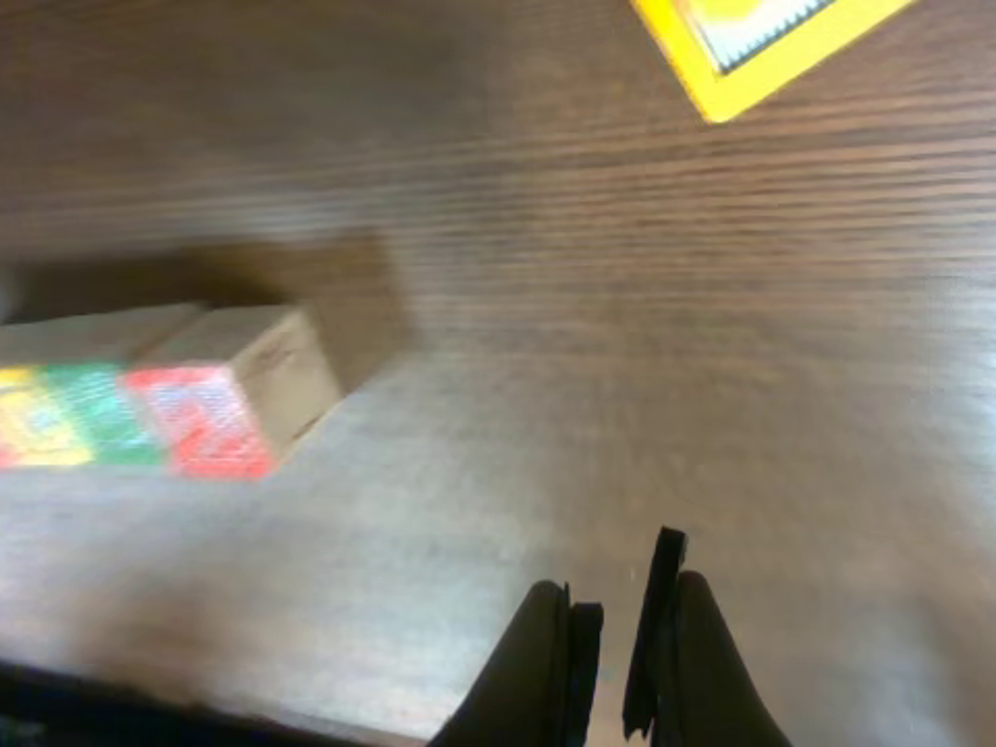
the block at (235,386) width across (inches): 1.6
